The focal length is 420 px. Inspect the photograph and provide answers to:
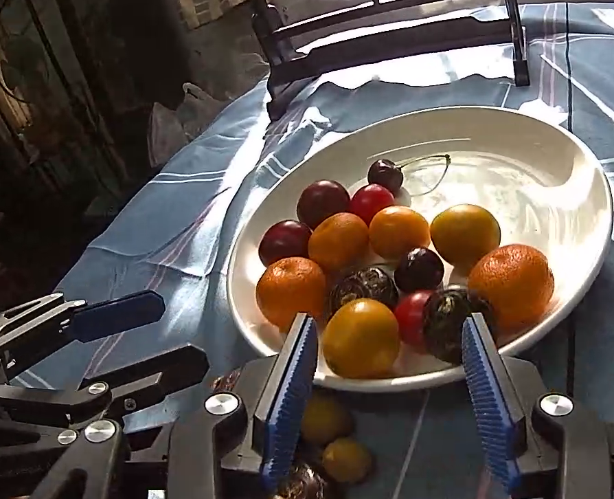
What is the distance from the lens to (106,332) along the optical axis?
21.3 centimetres

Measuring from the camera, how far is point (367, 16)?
0.49m

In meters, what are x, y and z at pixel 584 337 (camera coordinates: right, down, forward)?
(0.138, 0.048, 0.178)

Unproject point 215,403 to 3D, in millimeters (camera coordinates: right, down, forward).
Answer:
(-20, 32, 85)

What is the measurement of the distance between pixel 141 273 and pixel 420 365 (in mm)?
313

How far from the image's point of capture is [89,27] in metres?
1.53

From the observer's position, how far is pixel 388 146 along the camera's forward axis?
1.164 feet

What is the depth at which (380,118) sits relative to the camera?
0.46 metres

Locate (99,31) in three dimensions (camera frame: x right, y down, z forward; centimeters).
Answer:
(-96.0, -90.3, 151.7)

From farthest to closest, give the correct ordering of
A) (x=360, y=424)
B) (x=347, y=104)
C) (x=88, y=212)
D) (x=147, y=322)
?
(x=88, y=212) → (x=347, y=104) → (x=147, y=322) → (x=360, y=424)

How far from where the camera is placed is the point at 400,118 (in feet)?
1.16

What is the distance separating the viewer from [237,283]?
11.21 inches

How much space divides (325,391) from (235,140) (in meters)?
0.42

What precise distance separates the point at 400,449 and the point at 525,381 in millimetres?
121

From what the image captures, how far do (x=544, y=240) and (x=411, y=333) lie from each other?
0.10m

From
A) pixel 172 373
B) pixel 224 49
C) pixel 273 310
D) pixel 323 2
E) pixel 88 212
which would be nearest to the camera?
pixel 172 373

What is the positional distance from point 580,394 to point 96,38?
202.2 cm

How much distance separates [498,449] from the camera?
0.07 metres

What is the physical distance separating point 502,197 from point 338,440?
0.637ft

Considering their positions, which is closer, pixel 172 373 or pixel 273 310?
pixel 172 373

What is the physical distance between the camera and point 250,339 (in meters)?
0.23

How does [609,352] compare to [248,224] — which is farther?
[248,224]

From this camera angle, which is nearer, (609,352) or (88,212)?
(609,352)
